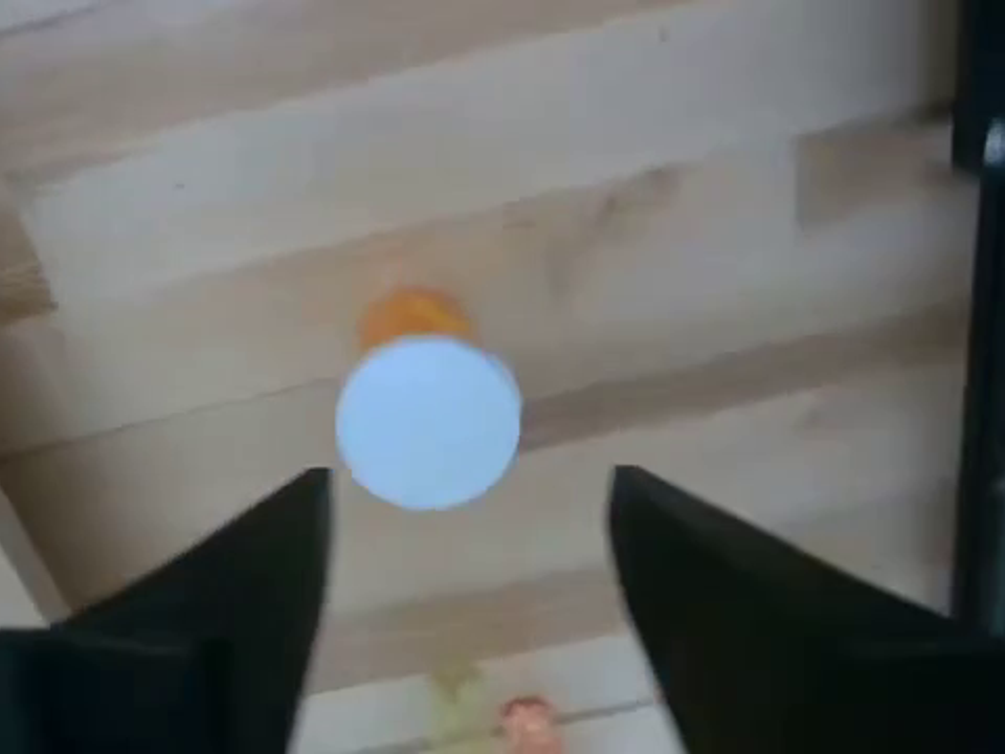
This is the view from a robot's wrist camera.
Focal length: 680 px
(1) Can you estimate how wide the white cap seen at x=432, y=401 actually is (centimetres)?
Solution: Roughly 4 centimeters
